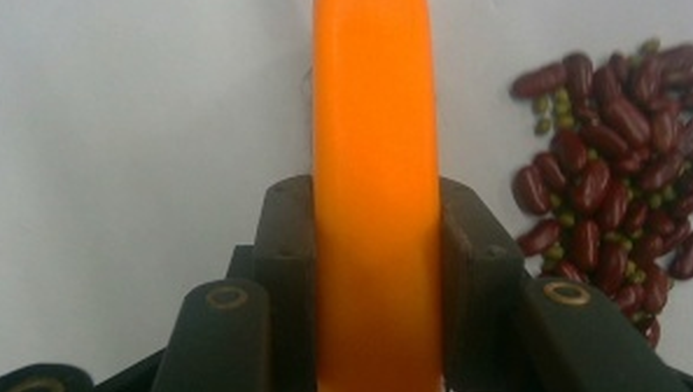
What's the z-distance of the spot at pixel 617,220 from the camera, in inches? 5.9in
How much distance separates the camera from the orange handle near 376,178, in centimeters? 8.4cm
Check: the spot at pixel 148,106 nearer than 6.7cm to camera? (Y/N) N
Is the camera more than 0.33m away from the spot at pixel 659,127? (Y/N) N
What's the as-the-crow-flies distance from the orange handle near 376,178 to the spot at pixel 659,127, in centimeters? 11.3cm
